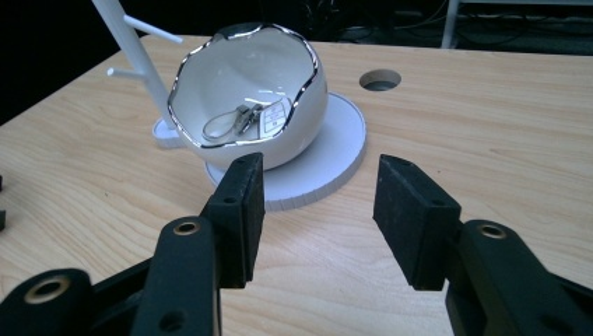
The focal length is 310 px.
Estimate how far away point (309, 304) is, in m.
0.208
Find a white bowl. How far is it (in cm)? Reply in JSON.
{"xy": [248, 98], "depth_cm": 32.1}
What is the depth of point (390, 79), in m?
0.390
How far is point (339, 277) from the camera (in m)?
0.217
